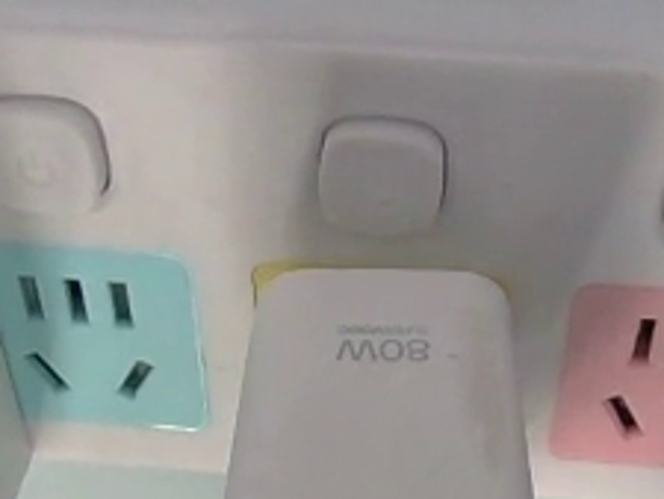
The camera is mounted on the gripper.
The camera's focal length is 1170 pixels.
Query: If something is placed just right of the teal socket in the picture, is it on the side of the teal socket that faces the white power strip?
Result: Yes.
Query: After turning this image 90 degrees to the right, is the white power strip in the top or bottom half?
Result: Bottom.
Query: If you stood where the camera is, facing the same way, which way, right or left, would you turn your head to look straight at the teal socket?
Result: Left.
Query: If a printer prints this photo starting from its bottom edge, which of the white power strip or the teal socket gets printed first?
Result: The teal socket.
